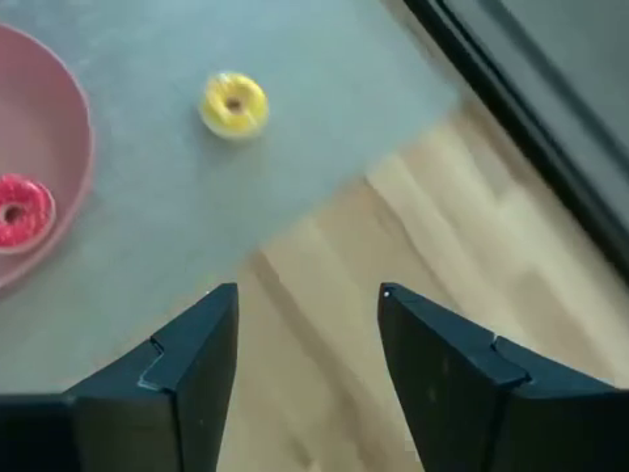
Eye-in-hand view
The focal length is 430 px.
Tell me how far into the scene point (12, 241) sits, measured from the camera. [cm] About 24.0 centimeters
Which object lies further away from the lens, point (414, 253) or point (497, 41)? Point (497, 41)
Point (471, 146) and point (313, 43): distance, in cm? About 15.3 centimeters
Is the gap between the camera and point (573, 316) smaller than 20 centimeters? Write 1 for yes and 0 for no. 0
